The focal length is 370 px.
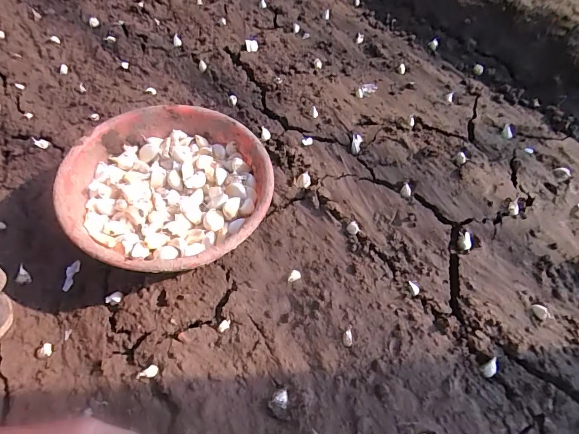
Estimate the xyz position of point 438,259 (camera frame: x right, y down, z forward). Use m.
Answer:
(0.215, 0.061, 0.527)

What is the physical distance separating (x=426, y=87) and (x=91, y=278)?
684mm

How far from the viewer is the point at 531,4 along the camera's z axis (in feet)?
2.35

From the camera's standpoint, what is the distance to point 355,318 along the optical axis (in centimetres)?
50.2

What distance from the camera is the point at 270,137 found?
2.157ft

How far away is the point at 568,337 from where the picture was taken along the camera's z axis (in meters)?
0.47

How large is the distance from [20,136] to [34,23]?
479 millimetres

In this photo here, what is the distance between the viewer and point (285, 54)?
0.81 meters

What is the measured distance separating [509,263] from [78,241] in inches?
22.58

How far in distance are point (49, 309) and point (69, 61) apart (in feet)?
2.12

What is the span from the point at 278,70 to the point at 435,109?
327 mm

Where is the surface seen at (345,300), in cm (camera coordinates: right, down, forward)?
(7.9, 11.7, 51.6)

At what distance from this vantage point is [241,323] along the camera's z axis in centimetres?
49.9

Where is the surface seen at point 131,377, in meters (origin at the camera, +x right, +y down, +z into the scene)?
(-0.202, 0.205, 0.468)

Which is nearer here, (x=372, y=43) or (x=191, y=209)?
(x=191, y=209)

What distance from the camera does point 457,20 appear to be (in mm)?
777

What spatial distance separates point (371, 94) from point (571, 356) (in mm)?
530

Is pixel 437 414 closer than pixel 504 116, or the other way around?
pixel 437 414

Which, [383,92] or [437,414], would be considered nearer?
[437,414]

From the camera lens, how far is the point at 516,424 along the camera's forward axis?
42.2 cm

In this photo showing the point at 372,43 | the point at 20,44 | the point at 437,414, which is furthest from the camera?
the point at 20,44

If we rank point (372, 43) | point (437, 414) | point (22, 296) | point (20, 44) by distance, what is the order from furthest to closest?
point (20, 44)
point (372, 43)
point (22, 296)
point (437, 414)

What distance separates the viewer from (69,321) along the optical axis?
0.52 meters
